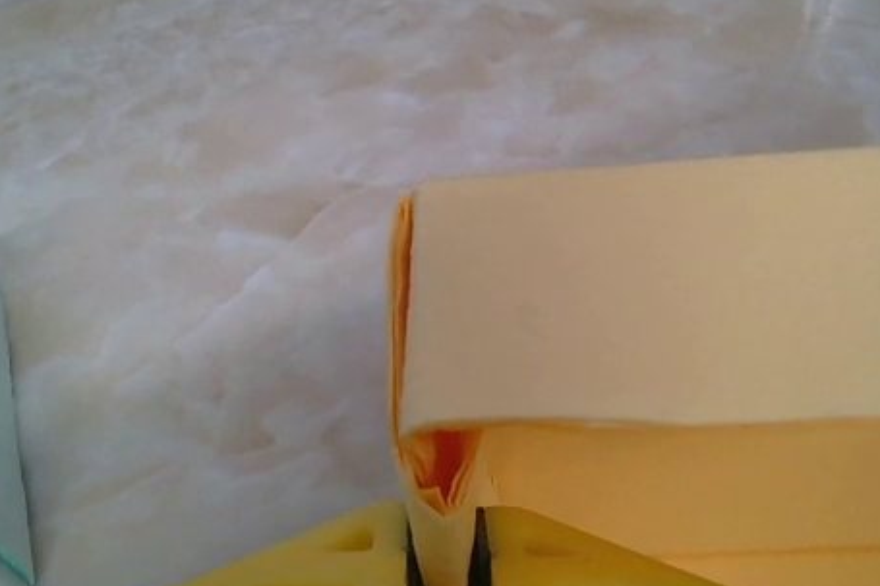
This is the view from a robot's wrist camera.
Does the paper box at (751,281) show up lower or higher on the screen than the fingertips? higher
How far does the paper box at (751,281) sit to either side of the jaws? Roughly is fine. 3 cm right
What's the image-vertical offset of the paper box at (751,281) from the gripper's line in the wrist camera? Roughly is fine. 4 cm up
